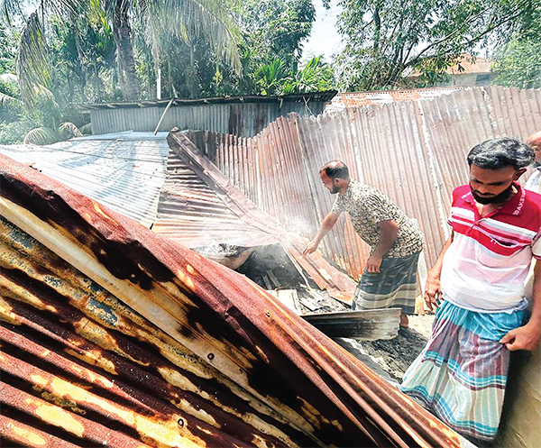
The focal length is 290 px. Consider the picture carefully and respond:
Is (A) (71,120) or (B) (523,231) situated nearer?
(B) (523,231)

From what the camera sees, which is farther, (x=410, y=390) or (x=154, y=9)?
(x=154, y=9)

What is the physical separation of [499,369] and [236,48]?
11.0 meters

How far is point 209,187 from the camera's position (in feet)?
15.6

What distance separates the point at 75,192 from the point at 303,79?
14.7 metres

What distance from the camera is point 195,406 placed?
93 centimetres

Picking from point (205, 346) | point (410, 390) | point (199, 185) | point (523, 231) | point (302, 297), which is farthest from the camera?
point (199, 185)

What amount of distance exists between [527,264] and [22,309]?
6.88 ft

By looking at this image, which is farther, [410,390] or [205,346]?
[410,390]

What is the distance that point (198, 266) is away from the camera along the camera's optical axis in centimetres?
100

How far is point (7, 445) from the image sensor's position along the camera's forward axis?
2.06 ft

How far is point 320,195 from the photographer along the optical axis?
14.1 feet

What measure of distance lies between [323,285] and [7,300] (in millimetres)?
2950

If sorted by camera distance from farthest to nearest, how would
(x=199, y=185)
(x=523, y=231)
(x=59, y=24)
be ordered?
1. (x=59, y=24)
2. (x=199, y=185)
3. (x=523, y=231)

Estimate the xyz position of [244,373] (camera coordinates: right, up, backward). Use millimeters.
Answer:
(-89, -521, -1006)

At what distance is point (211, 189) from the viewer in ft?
15.5

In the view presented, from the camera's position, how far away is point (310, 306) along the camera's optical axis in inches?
116

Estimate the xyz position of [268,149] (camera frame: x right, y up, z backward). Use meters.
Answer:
(-0.04, 1.34, -5.18)

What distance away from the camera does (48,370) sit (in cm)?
77

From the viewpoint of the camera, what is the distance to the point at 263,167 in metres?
5.06

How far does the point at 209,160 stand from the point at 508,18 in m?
15.9

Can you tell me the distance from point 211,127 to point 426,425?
10.6 metres

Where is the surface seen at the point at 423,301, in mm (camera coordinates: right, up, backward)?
(1864, -946, -3525)
